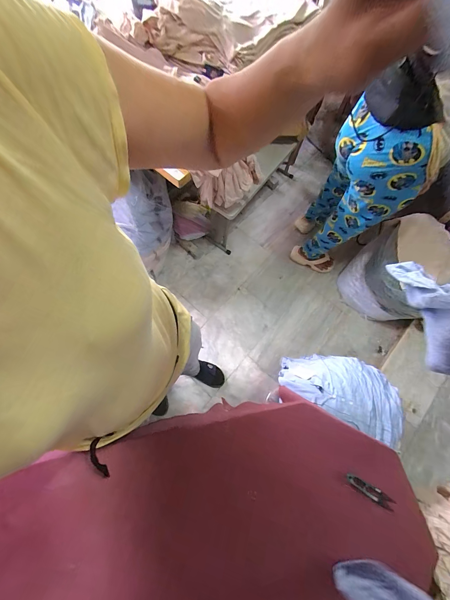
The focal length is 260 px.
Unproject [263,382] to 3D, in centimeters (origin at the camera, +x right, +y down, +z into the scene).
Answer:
(20.5, 44.3, 139.2)

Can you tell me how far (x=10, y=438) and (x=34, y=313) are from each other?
4.15 inches

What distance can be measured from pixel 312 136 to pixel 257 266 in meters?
1.139

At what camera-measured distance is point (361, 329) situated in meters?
1.520

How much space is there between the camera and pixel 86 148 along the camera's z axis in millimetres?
214

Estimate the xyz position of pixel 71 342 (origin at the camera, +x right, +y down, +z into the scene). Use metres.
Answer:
(-0.145, 0.040, 0.245)

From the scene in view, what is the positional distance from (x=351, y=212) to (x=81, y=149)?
117.1 centimetres

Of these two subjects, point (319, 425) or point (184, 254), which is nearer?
point (319, 425)

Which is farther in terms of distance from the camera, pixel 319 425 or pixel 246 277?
pixel 246 277

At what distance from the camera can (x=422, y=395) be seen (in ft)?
4.595

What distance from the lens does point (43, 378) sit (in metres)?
0.231

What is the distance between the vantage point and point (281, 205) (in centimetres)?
176.7

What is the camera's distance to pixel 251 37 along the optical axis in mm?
1025

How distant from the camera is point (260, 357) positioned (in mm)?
1442

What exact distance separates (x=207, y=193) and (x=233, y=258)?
54.8cm

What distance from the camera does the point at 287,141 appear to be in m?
1.402

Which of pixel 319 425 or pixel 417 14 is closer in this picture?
pixel 417 14

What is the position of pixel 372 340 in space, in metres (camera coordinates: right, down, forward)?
(0.848, 0.231, 1.494)

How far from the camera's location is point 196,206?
1524mm

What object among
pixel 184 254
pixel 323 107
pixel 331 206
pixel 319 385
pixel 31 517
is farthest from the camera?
pixel 323 107

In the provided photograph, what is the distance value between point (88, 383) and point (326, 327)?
1.456 metres

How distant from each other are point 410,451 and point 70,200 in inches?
64.88

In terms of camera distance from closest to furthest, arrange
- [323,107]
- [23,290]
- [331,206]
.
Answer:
1. [23,290]
2. [331,206]
3. [323,107]
